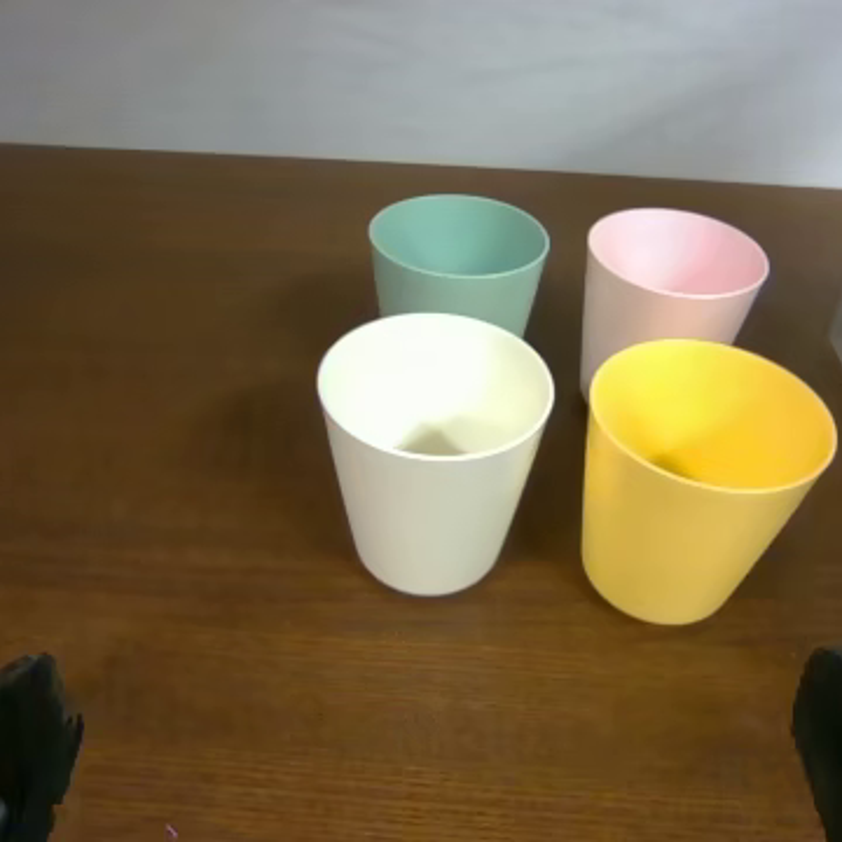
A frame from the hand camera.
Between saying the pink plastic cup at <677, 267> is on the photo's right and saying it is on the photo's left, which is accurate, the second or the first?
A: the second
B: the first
B
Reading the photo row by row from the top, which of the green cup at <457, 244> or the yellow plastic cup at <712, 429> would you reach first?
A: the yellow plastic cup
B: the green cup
B
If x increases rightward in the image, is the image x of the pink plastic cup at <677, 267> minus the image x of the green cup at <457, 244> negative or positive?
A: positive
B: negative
A
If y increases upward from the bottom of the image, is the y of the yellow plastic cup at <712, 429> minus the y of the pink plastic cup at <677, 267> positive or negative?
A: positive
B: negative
B
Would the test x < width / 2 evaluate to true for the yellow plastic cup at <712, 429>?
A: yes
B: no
B
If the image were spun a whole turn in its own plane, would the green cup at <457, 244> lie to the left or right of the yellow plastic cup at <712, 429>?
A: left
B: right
A
